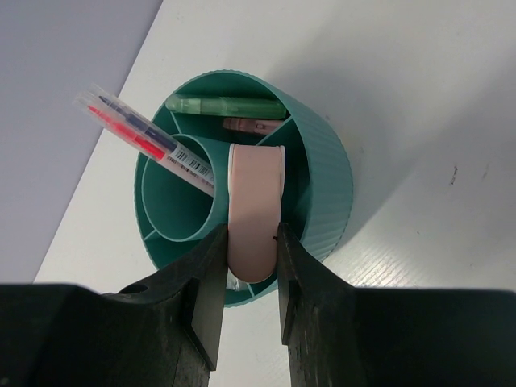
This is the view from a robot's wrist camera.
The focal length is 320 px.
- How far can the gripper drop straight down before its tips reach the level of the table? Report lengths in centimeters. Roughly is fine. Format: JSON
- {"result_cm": 12}
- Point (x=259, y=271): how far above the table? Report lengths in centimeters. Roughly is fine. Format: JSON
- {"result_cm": 13}
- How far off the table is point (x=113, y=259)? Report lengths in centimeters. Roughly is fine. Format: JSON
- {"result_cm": 0}
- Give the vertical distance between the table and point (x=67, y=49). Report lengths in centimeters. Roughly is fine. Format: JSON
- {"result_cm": 7}
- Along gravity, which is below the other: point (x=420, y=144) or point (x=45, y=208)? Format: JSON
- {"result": "point (x=420, y=144)"}
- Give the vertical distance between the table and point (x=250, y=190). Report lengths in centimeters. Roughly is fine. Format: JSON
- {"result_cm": 13}
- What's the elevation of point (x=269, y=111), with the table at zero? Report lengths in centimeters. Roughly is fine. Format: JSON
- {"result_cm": 6}
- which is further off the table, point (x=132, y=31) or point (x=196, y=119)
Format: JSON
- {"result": "point (x=196, y=119)"}
